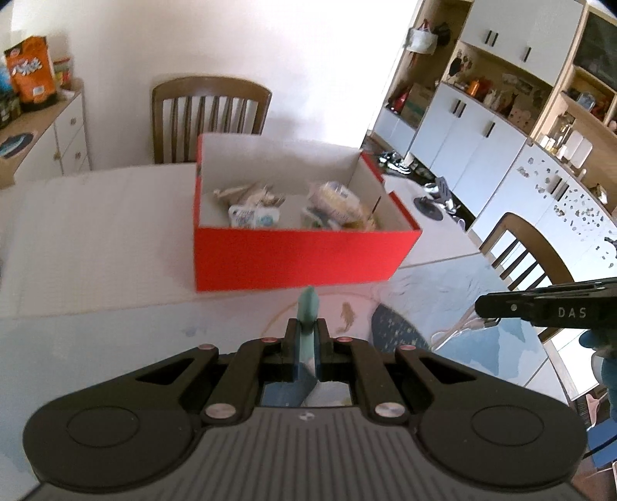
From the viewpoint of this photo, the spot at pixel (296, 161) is 49.0 cm away.
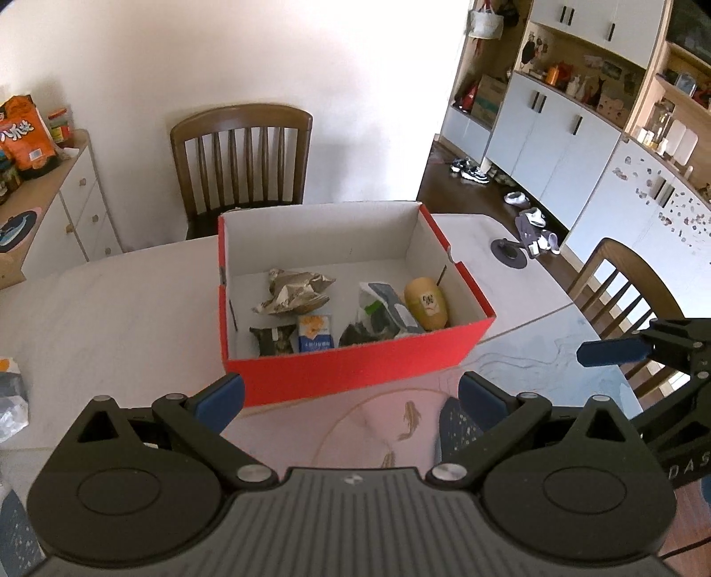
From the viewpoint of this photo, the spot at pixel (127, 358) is 37.5 cm away.
